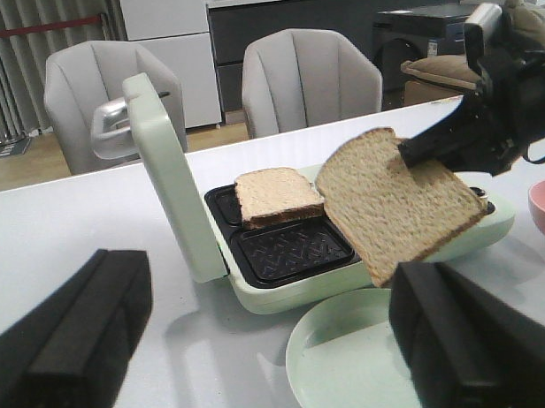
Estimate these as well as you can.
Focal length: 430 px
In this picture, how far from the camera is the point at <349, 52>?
140.1cm

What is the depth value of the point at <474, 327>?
8.4cm

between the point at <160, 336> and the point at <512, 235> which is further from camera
the point at <512, 235>

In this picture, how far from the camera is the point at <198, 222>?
36.5cm

